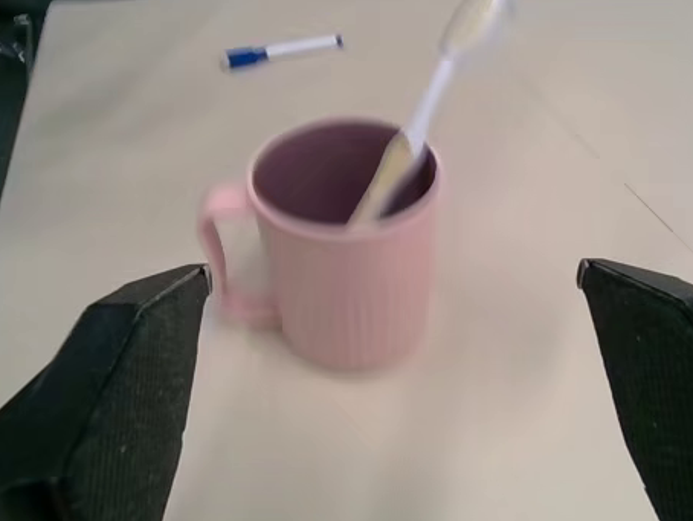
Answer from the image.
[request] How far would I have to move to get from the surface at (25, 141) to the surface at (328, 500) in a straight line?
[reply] 354mm.
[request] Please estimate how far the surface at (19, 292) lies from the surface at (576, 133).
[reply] 383mm.
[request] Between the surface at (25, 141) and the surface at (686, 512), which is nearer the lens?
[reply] The surface at (686, 512).
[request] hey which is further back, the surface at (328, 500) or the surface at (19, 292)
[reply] The surface at (19, 292).
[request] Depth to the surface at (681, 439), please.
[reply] 71mm.
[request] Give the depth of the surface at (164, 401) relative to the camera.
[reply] 79mm.
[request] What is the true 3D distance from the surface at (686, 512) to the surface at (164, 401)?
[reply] 66mm.
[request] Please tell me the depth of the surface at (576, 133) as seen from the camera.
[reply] 441mm.
